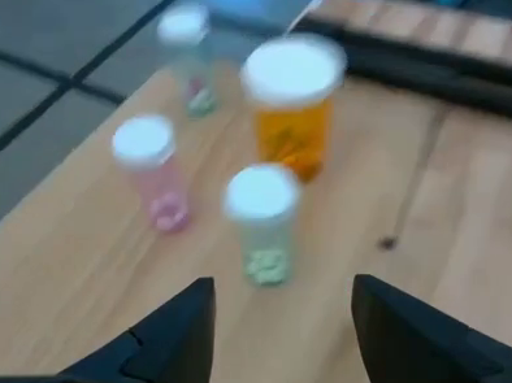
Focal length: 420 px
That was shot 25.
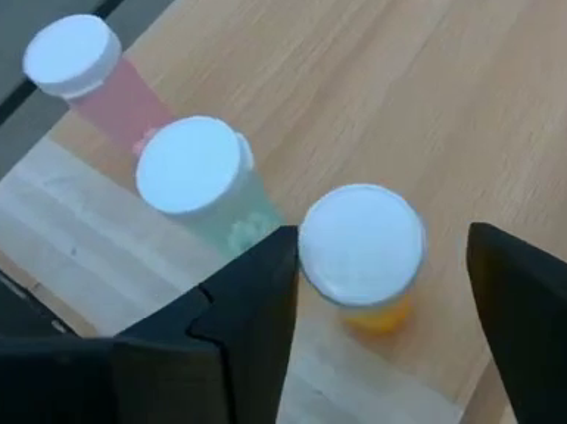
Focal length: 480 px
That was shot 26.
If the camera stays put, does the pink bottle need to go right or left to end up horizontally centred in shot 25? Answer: right
